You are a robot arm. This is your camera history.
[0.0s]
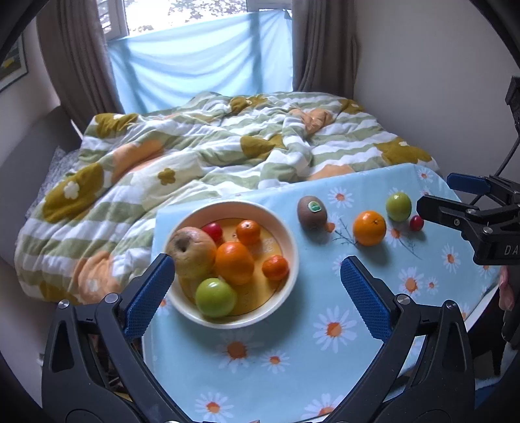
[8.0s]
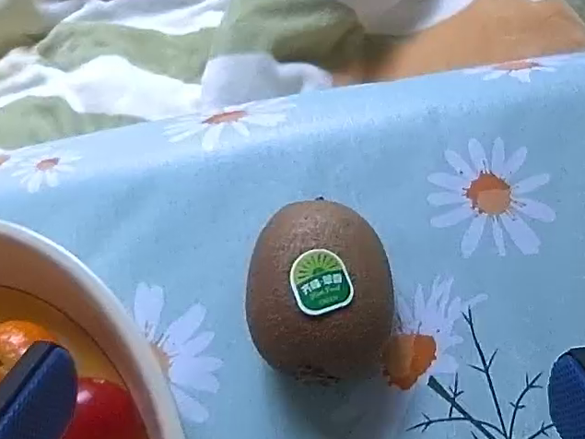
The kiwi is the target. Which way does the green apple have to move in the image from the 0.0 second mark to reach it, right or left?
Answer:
Right
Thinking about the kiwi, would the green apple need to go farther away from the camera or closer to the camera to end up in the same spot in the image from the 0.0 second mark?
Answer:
Farther
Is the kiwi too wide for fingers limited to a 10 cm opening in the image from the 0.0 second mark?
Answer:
Nope
